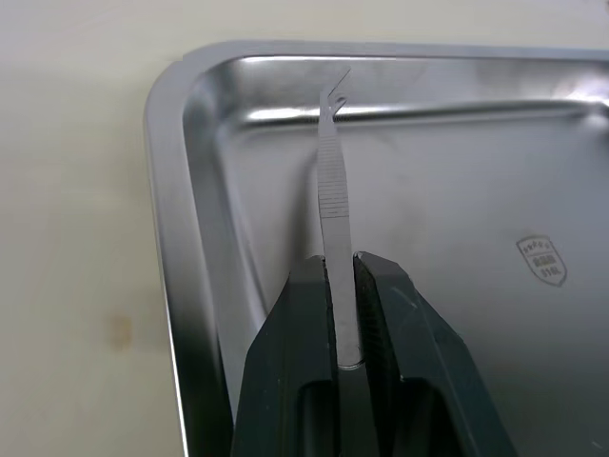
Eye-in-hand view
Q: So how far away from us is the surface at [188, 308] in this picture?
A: About 0.088 metres from the camera.
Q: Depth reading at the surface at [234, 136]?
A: 0.146 metres.
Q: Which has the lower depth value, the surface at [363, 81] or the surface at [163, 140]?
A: The surface at [163, 140] is closer.
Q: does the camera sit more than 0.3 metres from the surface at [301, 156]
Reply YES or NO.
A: NO
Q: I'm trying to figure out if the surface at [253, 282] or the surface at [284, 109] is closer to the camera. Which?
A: I'd say the surface at [253, 282].
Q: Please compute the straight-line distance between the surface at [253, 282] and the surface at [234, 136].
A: Straight line: 0.064 metres.
